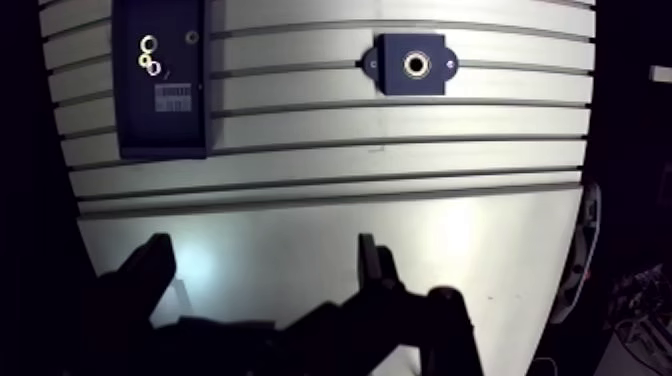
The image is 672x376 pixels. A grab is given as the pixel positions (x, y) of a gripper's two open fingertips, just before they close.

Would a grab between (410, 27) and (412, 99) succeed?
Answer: Yes

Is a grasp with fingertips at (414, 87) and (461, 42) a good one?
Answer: No

